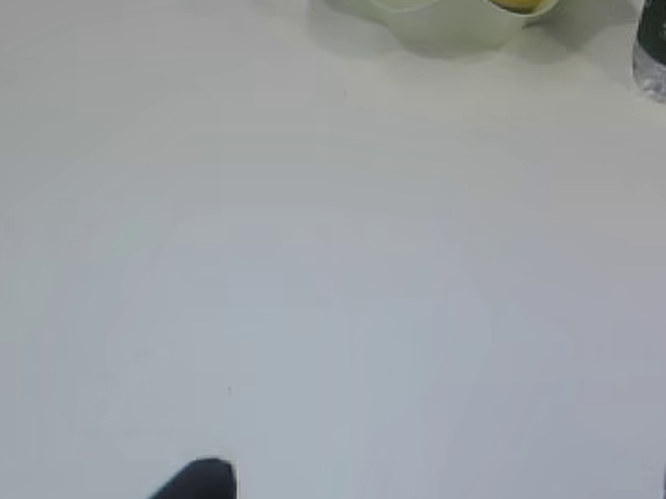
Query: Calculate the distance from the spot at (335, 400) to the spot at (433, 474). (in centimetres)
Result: About 5.4 cm, straight-line.
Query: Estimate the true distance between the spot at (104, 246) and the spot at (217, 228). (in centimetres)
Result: About 5.3 cm apart.
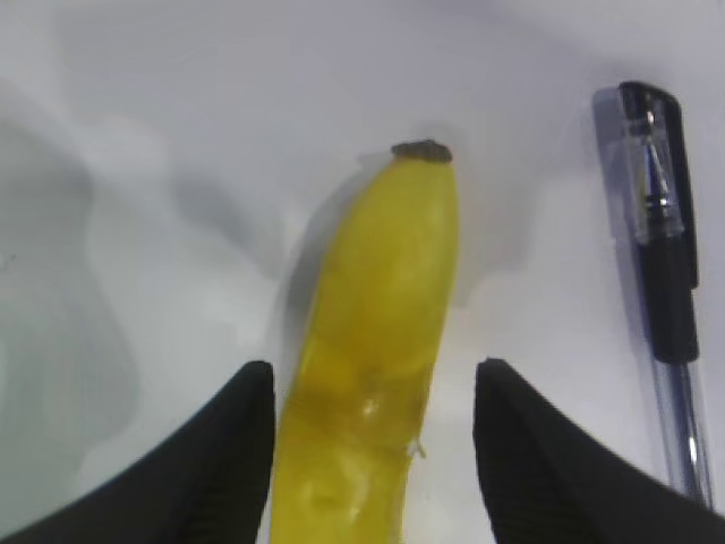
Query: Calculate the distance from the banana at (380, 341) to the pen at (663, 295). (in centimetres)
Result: About 7.1 cm, straight-line.
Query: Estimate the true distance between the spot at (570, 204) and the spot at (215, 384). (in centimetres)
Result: About 11.5 cm apart.
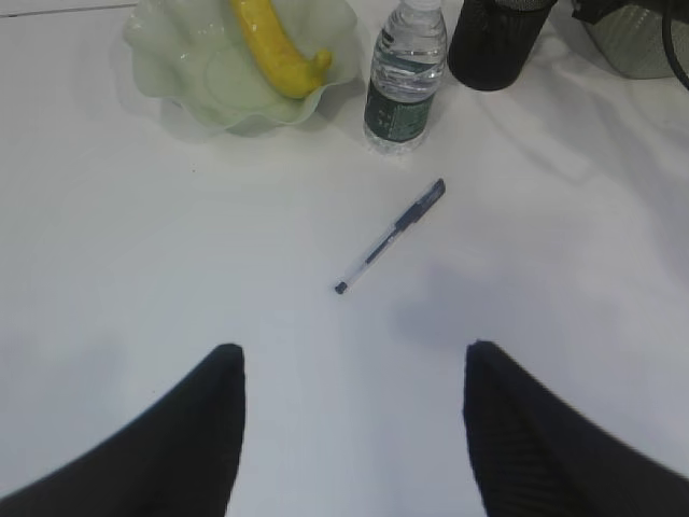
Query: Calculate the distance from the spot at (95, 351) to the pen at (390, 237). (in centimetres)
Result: About 25.9 cm, straight-line.
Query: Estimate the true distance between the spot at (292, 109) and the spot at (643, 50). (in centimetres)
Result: About 36.3 cm apart.
